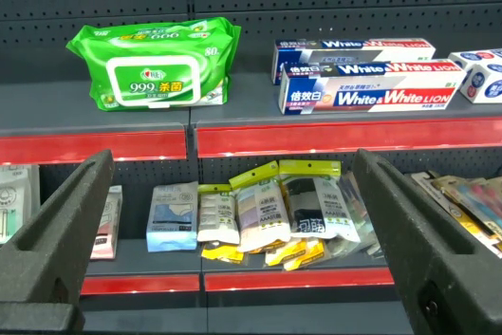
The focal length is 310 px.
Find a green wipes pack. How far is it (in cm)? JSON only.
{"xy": [158, 63], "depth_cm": 38.7}
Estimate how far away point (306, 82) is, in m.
0.394
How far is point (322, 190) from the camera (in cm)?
76.1
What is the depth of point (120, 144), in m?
0.425
